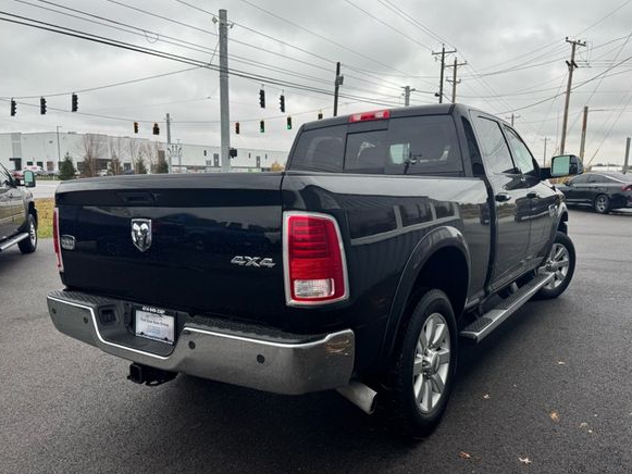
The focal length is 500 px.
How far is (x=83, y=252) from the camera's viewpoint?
2.93m

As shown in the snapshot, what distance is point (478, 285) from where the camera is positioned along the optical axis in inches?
143

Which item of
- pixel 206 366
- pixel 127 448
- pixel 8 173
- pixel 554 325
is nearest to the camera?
pixel 206 366

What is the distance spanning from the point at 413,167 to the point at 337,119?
90cm

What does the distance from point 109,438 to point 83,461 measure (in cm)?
24

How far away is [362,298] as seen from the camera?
90.3 inches

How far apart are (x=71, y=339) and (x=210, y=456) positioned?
8.46ft

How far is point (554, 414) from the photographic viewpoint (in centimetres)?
319

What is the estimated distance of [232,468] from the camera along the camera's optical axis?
261 centimetres

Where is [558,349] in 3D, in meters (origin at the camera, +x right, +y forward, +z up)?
(2.11, 4.37, -0.98)

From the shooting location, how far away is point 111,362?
13.3 feet

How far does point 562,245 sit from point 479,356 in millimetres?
2533

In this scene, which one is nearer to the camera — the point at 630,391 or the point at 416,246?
the point at 416,246

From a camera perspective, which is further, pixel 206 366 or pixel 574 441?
pixel 574 441

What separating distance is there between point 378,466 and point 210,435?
3.29 ft

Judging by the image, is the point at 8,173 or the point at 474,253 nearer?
the point at 474,253

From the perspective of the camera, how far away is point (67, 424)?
3070 millimetres

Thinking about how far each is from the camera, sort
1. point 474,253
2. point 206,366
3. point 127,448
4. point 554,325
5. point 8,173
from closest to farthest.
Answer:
point 206,366 < point 127,448 < point 474,253 < point 554,325 < point 8,173

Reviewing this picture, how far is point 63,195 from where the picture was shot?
2.99 m

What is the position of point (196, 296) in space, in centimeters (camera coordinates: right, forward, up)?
(-59, 246, -29)

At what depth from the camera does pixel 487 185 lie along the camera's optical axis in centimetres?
368

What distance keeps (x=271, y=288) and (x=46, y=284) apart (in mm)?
5914

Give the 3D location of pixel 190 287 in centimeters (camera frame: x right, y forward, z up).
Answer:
(-62, 247, -25)
